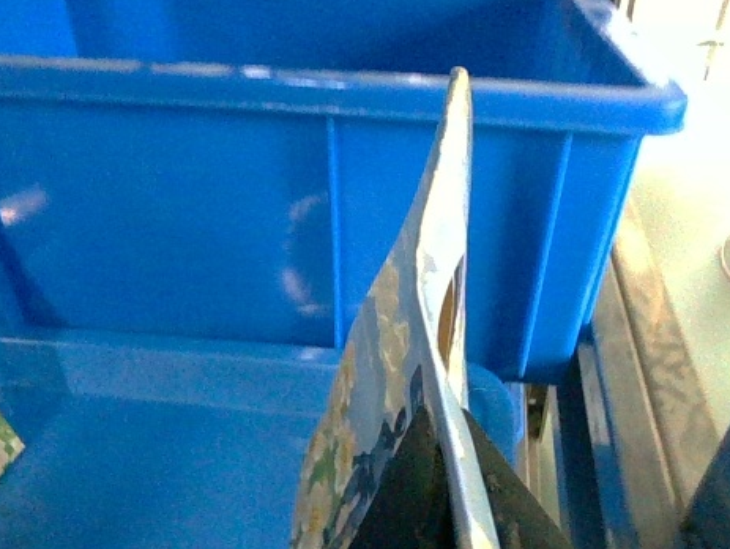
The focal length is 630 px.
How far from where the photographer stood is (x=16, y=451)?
0.325m

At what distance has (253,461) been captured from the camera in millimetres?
319

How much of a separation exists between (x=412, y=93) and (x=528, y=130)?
51 mm

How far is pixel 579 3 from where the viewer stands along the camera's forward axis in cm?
41.0

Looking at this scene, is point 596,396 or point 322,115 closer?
point 322,115

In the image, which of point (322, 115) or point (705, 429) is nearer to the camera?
point (322, 115)

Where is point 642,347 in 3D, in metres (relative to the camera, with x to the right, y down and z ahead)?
(0.166, 0.044, 0.371)

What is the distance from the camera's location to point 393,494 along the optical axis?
0.249ft

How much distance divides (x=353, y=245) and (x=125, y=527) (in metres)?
0.168

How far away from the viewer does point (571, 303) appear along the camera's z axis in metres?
0.317

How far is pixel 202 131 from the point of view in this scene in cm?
28.4

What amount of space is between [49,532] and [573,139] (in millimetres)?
290

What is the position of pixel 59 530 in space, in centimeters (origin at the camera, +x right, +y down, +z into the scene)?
(-13.9, 11.7, 29.1)

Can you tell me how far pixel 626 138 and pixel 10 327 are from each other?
1.130 feet

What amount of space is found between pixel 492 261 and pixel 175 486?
189 millimetres

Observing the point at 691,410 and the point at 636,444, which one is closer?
the point at 636,444

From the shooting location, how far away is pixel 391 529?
7.1cm

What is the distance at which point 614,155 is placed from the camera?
0.868ft

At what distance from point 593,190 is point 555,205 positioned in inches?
0.69

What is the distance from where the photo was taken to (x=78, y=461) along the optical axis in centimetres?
32.4

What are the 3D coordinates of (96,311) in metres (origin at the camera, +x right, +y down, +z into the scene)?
(-0.150, 0.021, 0.359)
